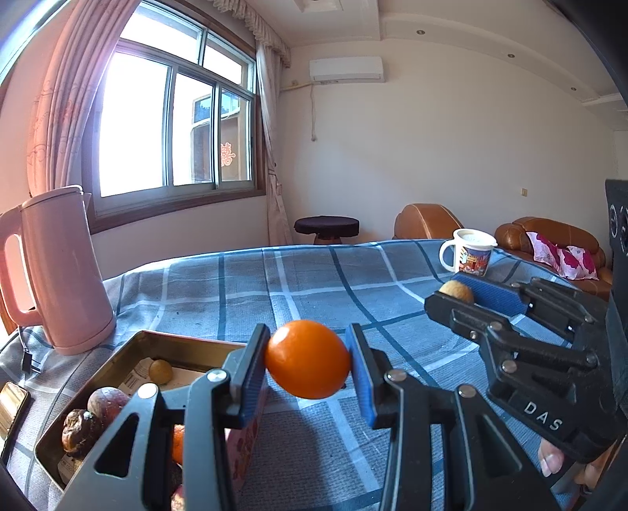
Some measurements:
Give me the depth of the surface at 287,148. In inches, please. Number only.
94.2
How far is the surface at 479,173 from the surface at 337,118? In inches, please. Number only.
64.0
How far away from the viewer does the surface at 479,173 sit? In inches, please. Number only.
75.3
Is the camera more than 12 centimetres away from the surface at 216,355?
yes
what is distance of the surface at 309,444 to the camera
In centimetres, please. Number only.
15.1
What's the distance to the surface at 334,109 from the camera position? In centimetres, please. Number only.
212.5
